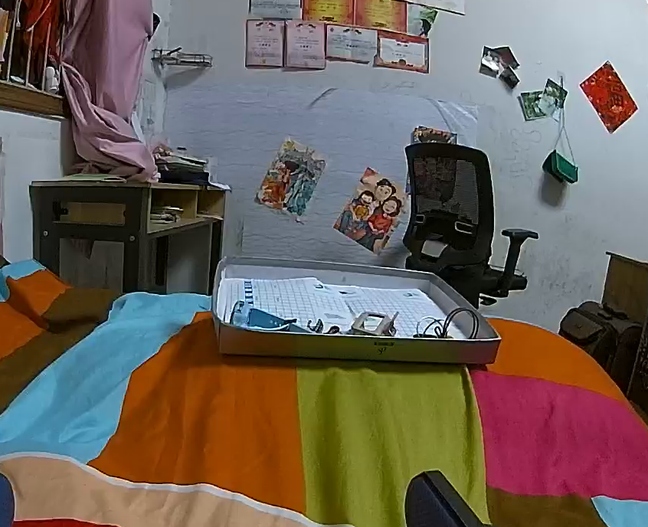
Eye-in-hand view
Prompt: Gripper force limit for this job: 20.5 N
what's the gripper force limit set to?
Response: 20.5 N

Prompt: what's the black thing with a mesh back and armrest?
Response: It's an office chair.

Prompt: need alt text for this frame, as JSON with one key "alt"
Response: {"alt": "A shallow tray of small items on a colourful bedspread, with a desk, an office chair and a wall of posters behind"}

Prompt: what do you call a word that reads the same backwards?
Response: It's called a palindrome.

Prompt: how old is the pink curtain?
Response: Can't tell the curtain's age from a photo.

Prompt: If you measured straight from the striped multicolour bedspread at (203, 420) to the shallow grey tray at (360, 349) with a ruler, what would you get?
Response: Approx. 18.8 centimeters.

